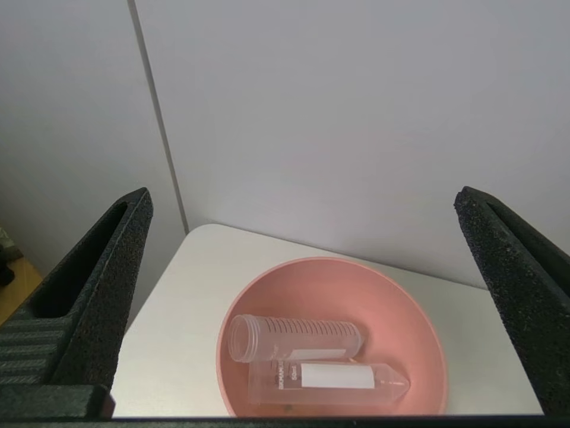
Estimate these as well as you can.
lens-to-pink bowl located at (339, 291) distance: 12 inches
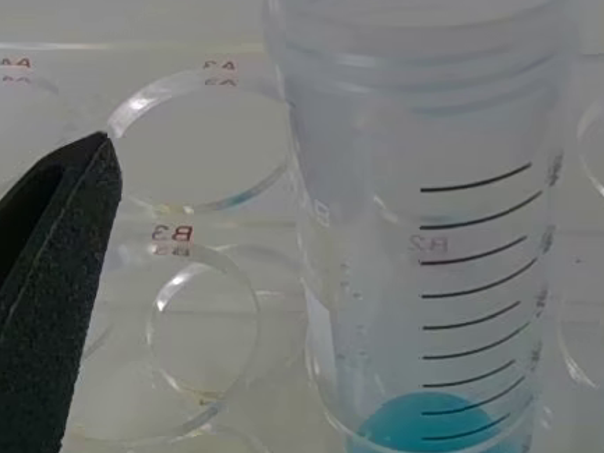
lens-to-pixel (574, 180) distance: 9 inches
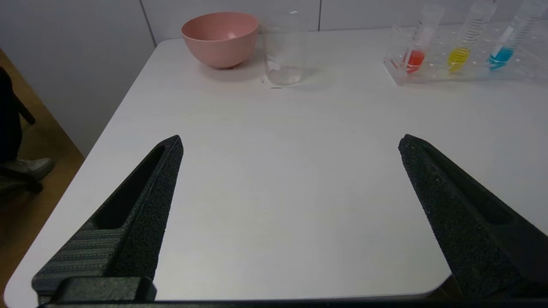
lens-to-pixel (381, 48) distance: 23 inches
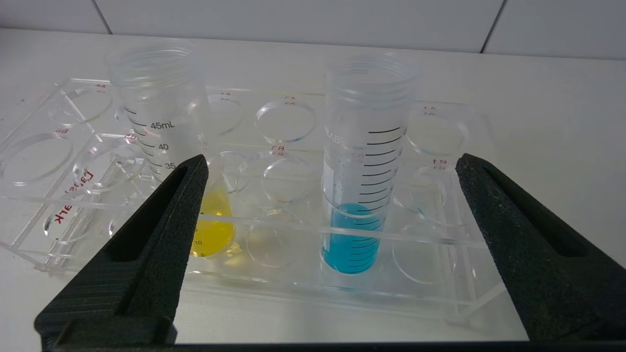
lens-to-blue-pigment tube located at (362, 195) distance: 5 inches
